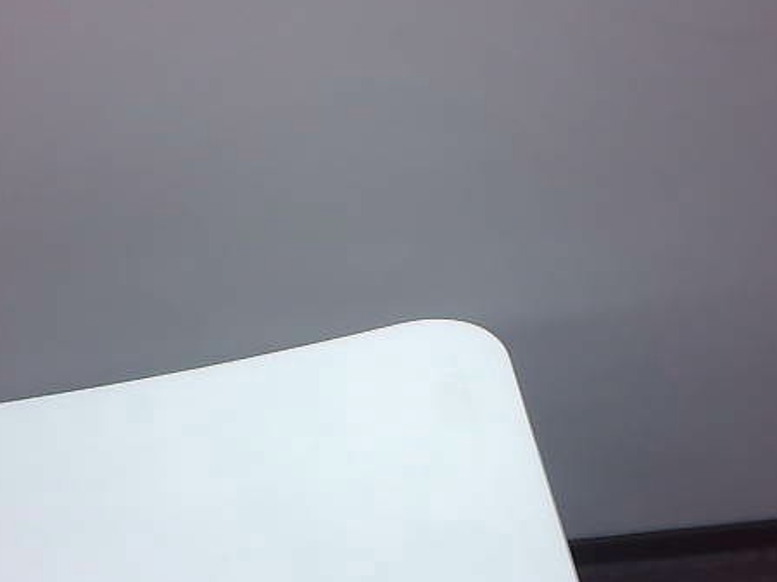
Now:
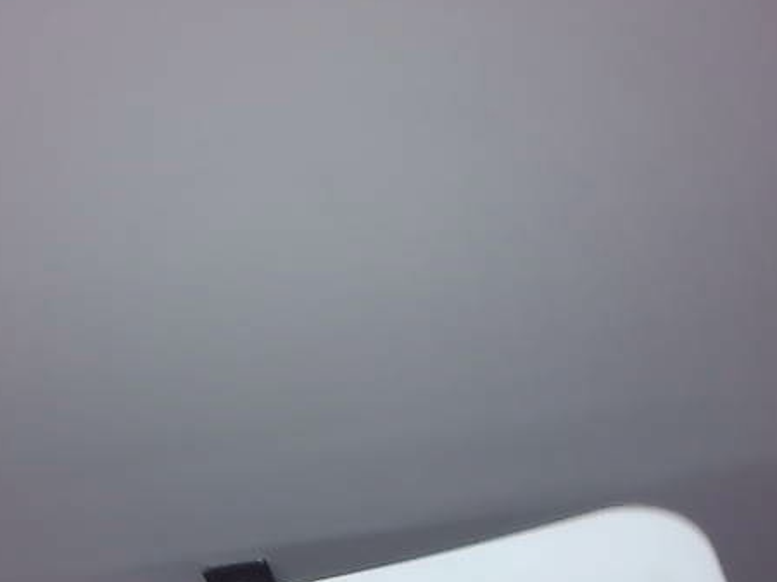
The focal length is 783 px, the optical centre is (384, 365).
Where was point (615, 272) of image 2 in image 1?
[441, 104]
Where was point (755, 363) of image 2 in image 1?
[566, 214]
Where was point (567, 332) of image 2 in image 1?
[389, 167]
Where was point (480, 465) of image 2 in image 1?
[296, 308]
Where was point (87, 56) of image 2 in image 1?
out of view
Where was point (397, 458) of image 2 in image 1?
[209, 297]
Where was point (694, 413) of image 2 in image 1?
[507, 263]
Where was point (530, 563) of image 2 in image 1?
[329, 370]
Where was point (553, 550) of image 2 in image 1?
[352, 358]
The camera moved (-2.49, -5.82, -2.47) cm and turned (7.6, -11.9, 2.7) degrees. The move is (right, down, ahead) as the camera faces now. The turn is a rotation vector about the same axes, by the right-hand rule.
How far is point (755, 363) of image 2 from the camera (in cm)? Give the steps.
In image 1: (566, 214)
Lens distortion: small
With the camera's turn undone = (566, 214) rotated by (-7.6, 11.9, -2.7) degrees = (738, 300)
Shift in y = 300 − 363 = -63 px
Pixels from centre = 300 − 365 = -65 px
Depth = (focal length × move down − pixels from centre × move ahead) / shift = (783 × (-5.82) − (-65) × (-2.47)) / (-63) = (-4557.06 − 160.55) / (-63) = -4717.61 / (-63) = 74.9 cm
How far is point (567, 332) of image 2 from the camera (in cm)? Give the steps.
In image 1: (389, 167)
Lens distortion: small
With the camera's turn undone = (389, 167) rotated by (-7.6, 11.9, -2.7) degrees = (545, 268)
Shift in y = 268 − 332 = -64 px
Pixels from centre = 268 − 365 = -97 px
Depth = (focal length × move down − pixels from centre × move ahead) / shift = (783 × (-5.82) − (-97) × (-2.47)) / (-64) = (-4557.06 − 239.59) / (-64) = -4796.65 / (-64) = 74.9 cm
